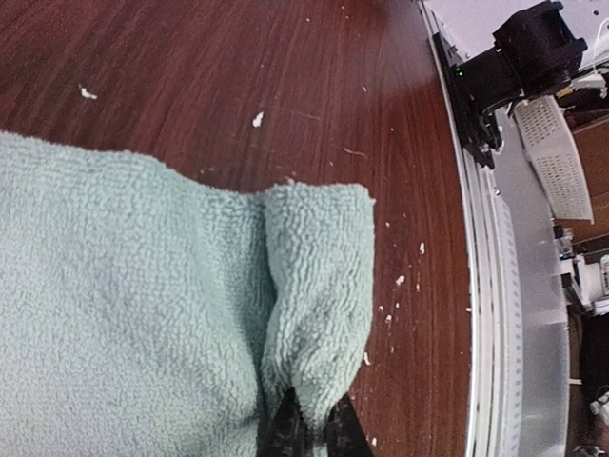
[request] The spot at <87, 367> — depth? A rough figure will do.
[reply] It's roughly 6cm from the lens.
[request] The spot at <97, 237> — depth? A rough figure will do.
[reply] It's roughly 7cm from the lens.
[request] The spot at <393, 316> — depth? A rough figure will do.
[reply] It's roughly 15cm from the lens.
